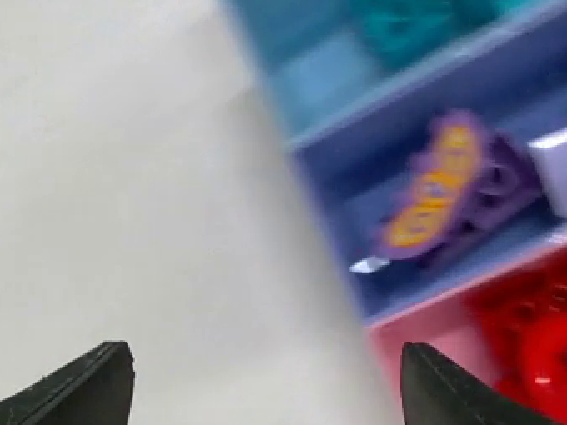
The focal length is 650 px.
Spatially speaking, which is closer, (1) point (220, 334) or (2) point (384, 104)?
(2) point (384, 104)

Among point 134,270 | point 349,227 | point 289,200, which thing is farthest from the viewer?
point 134,270

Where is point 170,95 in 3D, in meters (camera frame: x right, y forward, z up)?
(-0.061, 0.363, 0.062)

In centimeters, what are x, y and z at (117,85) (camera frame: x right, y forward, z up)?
(-9.3, 37.7, 7.0)

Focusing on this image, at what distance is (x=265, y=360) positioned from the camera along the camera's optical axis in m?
0.322

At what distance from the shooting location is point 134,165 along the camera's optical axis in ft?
1.199

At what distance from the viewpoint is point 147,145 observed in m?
0.364

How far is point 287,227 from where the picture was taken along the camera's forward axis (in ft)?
1.080

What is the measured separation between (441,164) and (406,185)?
5.9 centimetres

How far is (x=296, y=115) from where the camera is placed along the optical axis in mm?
302

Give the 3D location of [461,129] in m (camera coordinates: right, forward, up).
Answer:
(0.066, 0.247, 0.031)

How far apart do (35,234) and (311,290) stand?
172 millimetres

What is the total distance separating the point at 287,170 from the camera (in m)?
0.334

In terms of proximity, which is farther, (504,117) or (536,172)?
(504,117)

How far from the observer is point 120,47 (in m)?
0.379

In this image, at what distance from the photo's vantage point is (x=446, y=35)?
304 mm

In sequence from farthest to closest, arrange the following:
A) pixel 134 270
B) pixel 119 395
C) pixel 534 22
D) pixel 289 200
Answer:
pixel 134 270, pixel 289 200, pixel 534 22, pixel 119 395

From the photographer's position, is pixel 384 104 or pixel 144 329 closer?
pixel 384 104

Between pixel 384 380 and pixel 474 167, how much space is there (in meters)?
0.114

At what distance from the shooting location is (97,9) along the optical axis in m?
0.388

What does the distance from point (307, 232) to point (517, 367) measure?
0.121 metres

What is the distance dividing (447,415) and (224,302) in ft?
0.792

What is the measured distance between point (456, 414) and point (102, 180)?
0.307 meters
